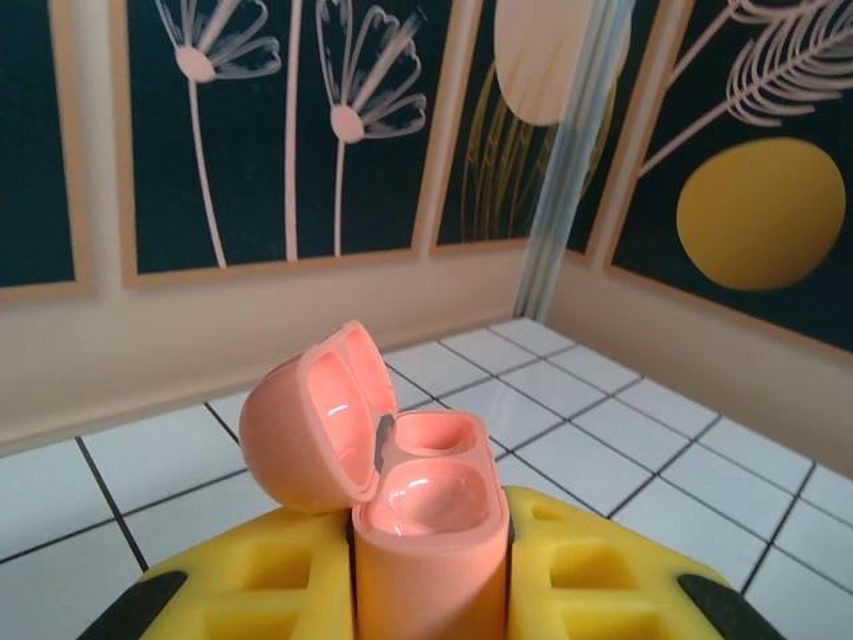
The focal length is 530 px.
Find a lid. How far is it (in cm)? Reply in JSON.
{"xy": [329, 399], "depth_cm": 8.0}
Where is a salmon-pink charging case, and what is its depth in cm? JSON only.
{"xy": [327, 443], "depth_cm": 6.4}
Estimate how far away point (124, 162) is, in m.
0.39
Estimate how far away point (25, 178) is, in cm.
35.2
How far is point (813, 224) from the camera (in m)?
0.59
